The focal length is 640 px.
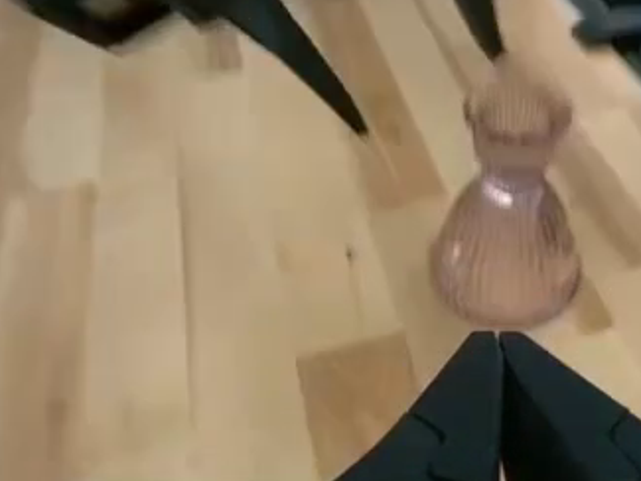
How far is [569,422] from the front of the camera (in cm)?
6.7

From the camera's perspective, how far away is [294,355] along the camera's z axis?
0.287m

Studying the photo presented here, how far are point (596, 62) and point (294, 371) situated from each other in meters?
0.282

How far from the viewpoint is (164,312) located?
0.315 meters

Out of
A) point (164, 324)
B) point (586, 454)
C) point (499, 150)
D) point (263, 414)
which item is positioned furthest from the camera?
point (164, 324)

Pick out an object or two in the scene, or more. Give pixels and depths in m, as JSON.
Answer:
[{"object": "holder", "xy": [501, 219], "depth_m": 0.259}]

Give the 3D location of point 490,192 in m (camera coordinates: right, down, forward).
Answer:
(0.070, -0.020, 0.257)

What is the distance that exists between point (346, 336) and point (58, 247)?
16.4cm

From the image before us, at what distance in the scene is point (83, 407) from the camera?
28.9cm

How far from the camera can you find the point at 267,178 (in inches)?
14.50

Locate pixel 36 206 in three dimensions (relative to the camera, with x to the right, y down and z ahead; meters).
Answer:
(-0.151, -0.018, 0.382)

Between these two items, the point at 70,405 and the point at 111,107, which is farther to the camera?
the point at 111,107

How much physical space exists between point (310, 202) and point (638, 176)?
0.178 m

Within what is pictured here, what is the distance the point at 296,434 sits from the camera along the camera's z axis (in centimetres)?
26.1

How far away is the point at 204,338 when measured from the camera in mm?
301

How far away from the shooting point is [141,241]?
1.148 feet

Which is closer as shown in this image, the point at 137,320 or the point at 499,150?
the point at 499,150

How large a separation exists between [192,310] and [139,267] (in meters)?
0.043
